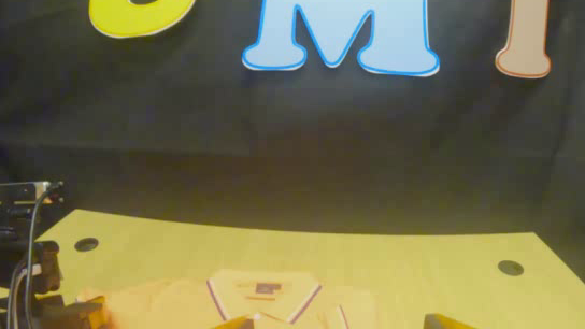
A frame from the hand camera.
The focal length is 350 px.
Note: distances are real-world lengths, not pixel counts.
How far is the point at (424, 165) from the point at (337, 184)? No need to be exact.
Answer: 18 cm
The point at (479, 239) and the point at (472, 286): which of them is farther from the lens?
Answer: the point at (479, 239)
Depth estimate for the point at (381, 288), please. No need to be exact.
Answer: 45 cm
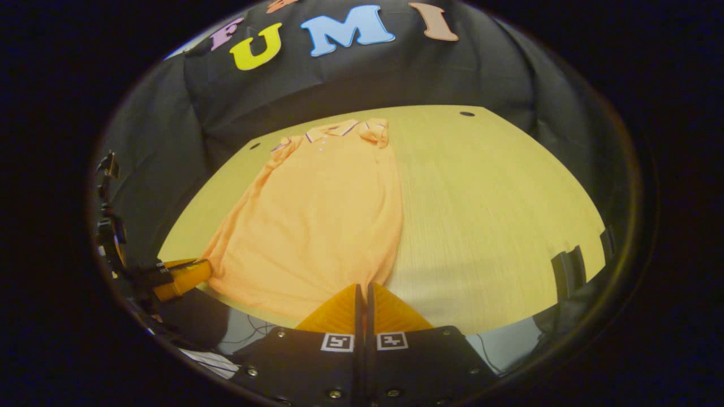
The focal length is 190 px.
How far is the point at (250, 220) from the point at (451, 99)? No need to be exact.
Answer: 77 cm
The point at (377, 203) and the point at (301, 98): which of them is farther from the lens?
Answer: the point at (301, 98)
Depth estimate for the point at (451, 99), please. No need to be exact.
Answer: 52 cm
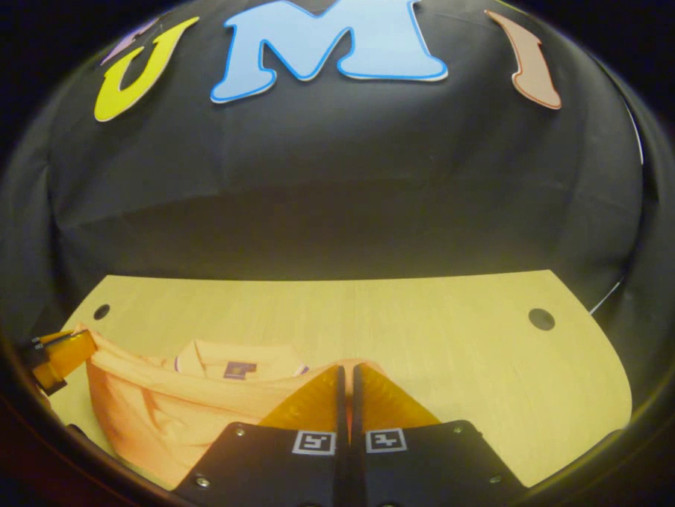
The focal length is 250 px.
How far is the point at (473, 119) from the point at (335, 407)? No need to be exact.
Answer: 37 cm
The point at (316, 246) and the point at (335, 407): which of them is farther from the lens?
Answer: the point at (316, 246)
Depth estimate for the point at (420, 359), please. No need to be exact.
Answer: 23 cm
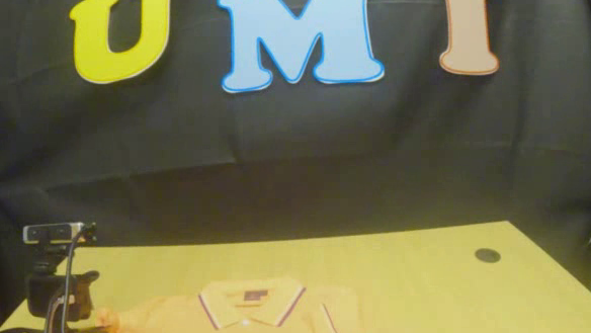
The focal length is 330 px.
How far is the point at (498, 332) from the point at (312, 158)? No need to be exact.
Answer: 50 cm
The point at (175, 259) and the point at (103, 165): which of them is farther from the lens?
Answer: the point at (103, 165)
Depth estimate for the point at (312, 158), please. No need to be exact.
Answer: 67 cm
